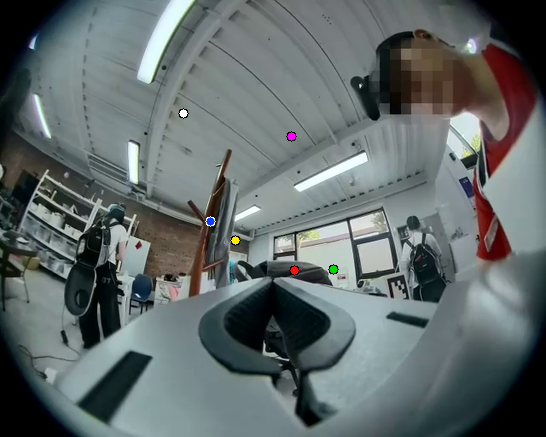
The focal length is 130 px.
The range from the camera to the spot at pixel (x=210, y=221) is 45cm.
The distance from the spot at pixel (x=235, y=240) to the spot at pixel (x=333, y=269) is 341cm.
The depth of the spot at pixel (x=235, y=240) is 464cm.
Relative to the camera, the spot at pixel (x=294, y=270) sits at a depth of 22cm.
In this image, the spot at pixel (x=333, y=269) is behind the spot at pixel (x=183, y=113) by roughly 177cm.
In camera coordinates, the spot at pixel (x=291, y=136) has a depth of 170cm.
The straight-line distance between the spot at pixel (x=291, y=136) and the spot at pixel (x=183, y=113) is 157cm.
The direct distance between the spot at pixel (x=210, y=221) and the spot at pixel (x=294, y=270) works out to 36cm.
